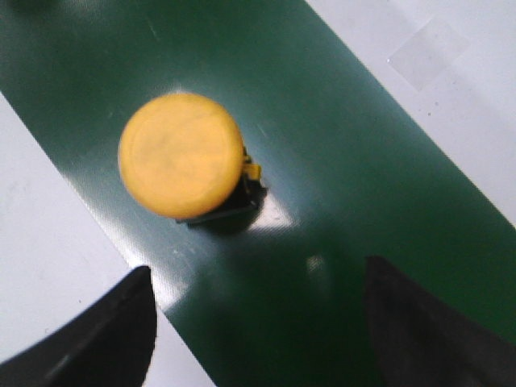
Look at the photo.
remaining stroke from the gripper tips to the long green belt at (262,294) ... 5.5cm
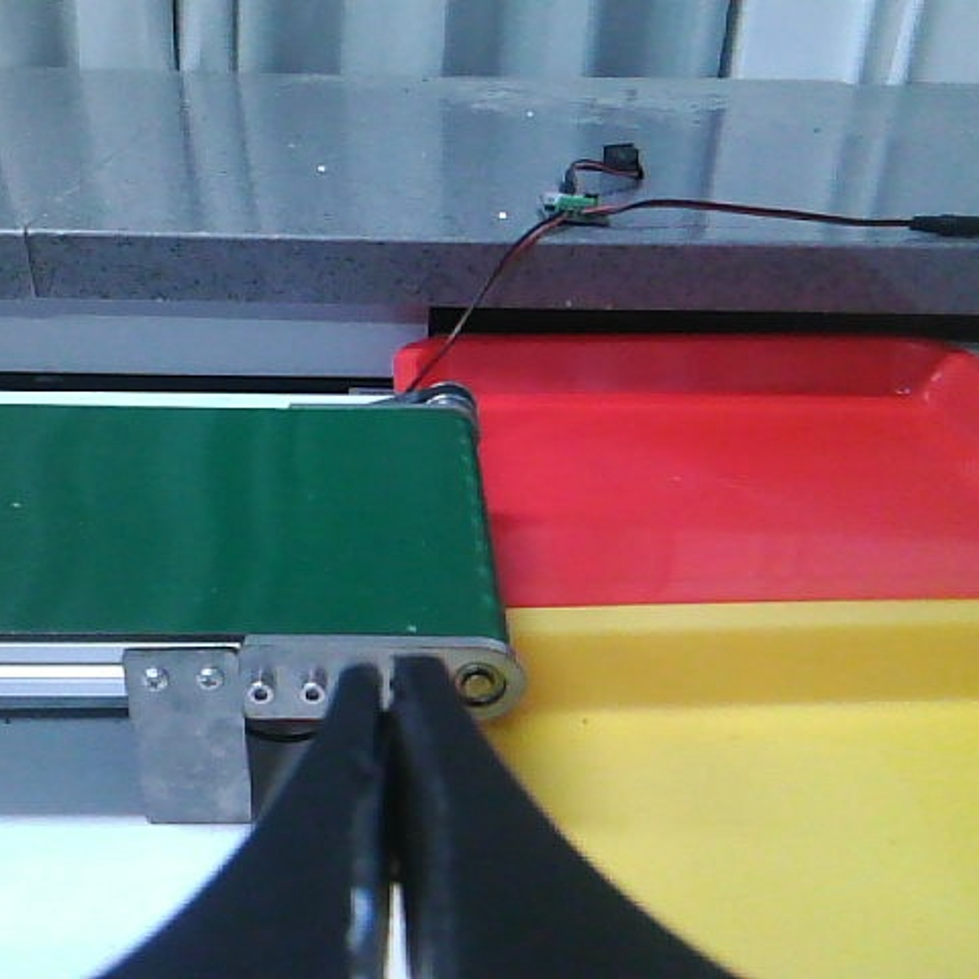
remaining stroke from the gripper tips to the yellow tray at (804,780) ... 17.7cm
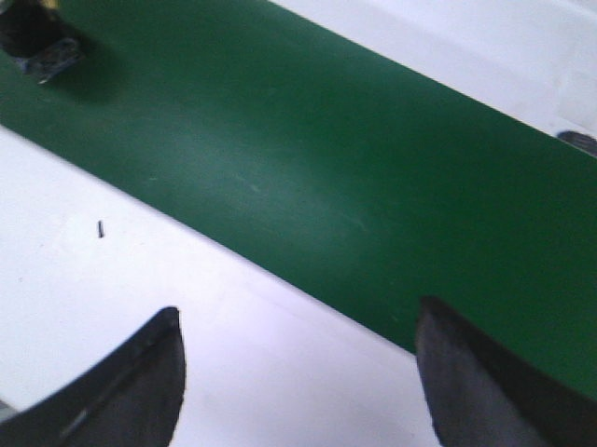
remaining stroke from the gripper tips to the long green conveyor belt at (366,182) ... 15.9cm
